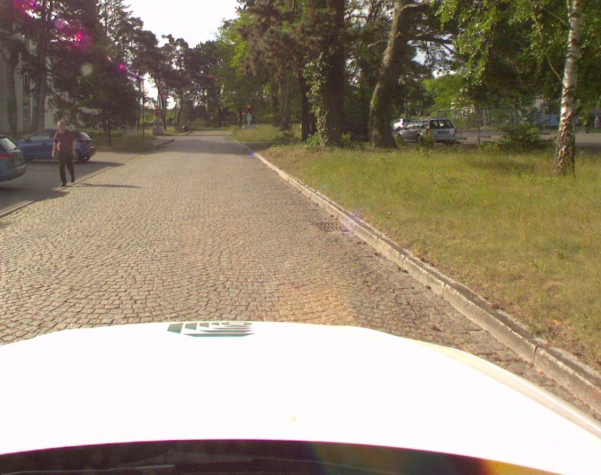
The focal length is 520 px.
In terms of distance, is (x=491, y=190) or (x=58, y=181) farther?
(x=58, y=181)

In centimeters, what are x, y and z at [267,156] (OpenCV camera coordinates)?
(-138, -316, 2098)

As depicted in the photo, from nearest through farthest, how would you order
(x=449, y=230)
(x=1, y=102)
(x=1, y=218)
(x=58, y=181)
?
1. (x=449, y=230)
2. (x=1, y=218)
3. (x=58, y=181)
4. (x=1, y=102)

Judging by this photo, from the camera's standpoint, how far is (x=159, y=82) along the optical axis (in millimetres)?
73604

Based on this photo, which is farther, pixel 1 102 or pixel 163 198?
pixel 1 102

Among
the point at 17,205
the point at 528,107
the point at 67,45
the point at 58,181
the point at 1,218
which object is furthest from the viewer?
the point at 67,45

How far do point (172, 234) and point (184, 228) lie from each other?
0.48m

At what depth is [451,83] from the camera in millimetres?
61363

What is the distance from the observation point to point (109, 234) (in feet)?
23.2

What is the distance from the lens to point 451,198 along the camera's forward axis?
838 centimetres

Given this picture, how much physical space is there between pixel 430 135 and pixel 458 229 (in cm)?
1711

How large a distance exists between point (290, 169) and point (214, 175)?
2234 mm

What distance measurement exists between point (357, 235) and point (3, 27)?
37079mm

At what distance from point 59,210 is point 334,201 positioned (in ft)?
16.8

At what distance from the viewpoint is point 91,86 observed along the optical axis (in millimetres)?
31276

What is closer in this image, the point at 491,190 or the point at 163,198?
the point at 491,190

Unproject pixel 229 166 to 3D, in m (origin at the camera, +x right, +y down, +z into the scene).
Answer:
(-2.54, -2.38, 17.96)

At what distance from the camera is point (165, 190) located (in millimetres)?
11539

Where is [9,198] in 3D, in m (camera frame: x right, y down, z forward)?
(-6.61, -0.76, 10.93)

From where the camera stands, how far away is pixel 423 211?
299 inches

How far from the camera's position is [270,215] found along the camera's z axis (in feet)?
29.0

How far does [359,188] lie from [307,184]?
2.64m

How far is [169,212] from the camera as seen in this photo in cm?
881
